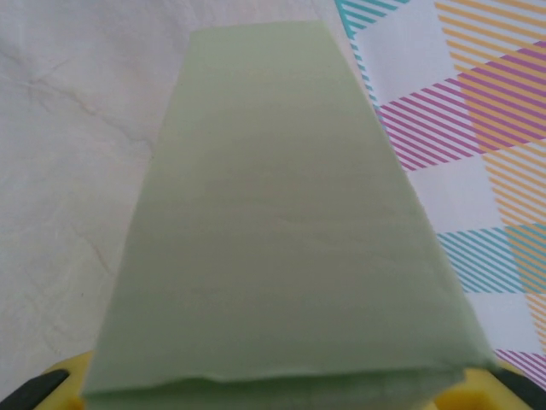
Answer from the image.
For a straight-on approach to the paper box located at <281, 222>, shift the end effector 1 mm right and 42 mm up.
